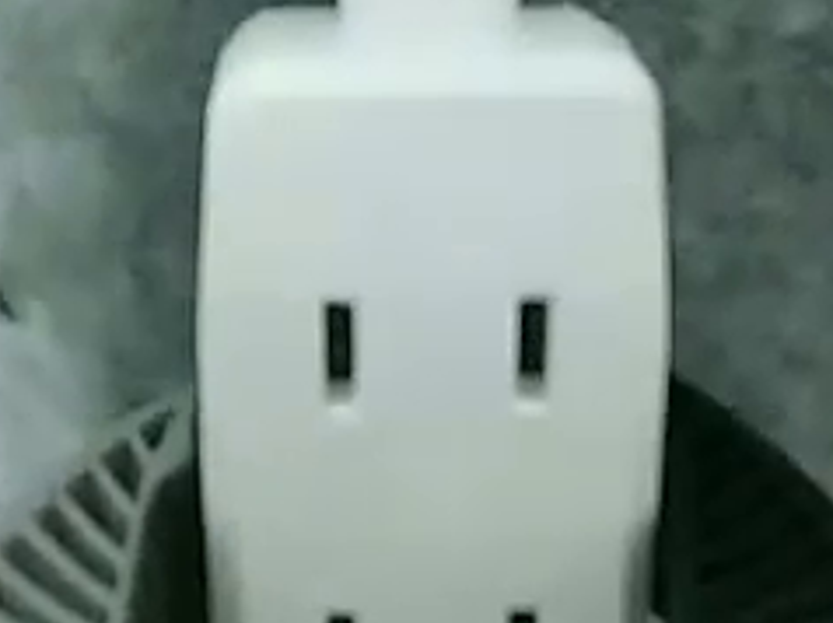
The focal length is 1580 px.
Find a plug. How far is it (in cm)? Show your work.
Pixel: (432, 313)
Opposite edges: (201, 334), (666, 334)
Apparent span = 666 - 201 = 465 px
Actual span ≈ 2.9 cm
Distance from the camera = focal length * actual span / apparent span = 1580 * 2.9 / 465 = 9.9 cm
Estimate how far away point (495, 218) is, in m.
0.098
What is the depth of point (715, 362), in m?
0.121
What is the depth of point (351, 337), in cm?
10.2
